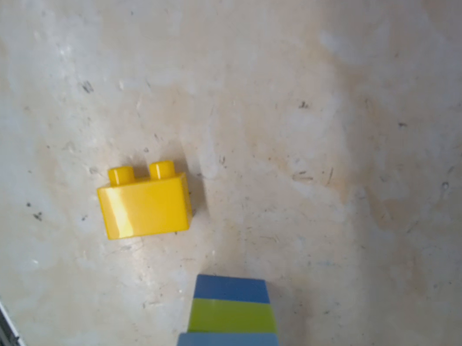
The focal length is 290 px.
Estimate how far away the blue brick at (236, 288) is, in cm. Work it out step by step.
True span ~ 3.0 cm
Opposite edges: (195, 286), (267, 291)
Span in pixels = sqrt((267 - 195)**2 + (291 - 286)**2) = 72 px
Distance from the camera = focal length * true span / span in pixels = 290 * 3.0 / 72 = 12.1 cm
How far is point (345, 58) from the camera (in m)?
0.11
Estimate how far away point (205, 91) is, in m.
0.11
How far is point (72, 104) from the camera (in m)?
0.11
